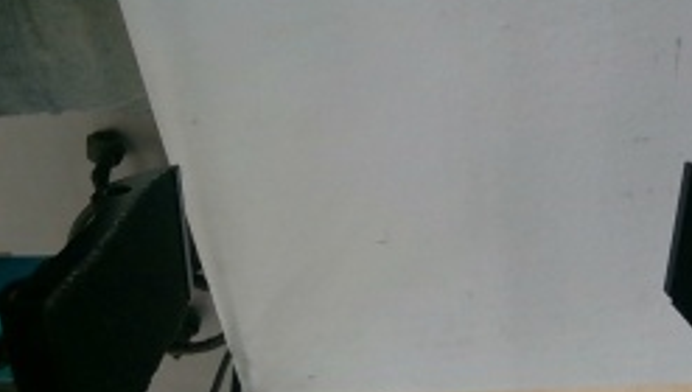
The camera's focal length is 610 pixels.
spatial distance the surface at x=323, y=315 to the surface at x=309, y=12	6.5 inches
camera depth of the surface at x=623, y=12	9.6 inches
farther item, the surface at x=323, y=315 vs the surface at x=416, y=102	The surface at x=323, y=315
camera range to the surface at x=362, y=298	13.0 inches
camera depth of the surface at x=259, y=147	11.6 inches
